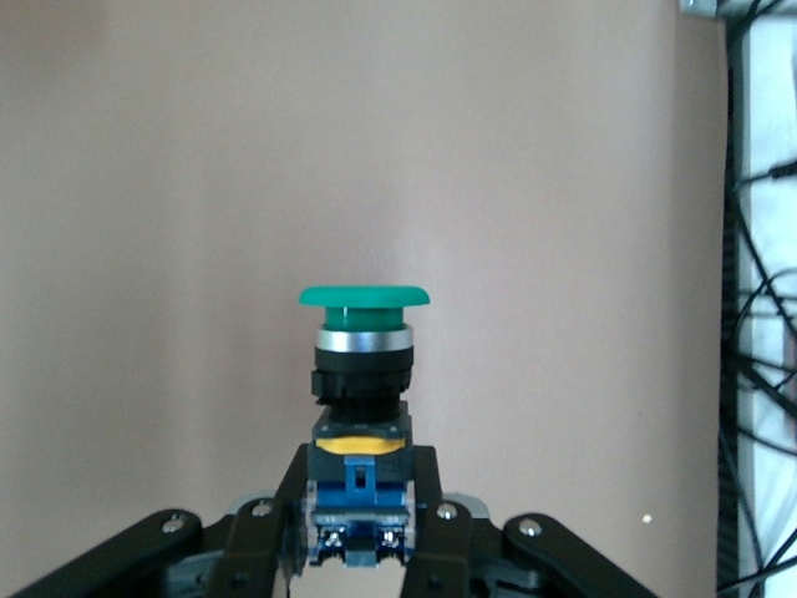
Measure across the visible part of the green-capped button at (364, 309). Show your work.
Physical size ≈ 1.2 cm
Edges: (364, 287), (364, 330)
Size in pixels = 330 − 287 = 43 px
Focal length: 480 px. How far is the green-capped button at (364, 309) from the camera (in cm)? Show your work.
Distance from the camera = focal length × physical size ÷ size in pixels = 480 × 1.2 ÷ 43 = 13.4 cm
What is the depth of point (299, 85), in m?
0.36
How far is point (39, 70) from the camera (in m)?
0.35
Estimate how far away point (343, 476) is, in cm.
12.7
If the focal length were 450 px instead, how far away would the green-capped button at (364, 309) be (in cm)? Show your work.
Distance from the camera = focal length × physical size ÷ size in pixels = 450 × 1.2 ÷ 43 = 12.6 cm
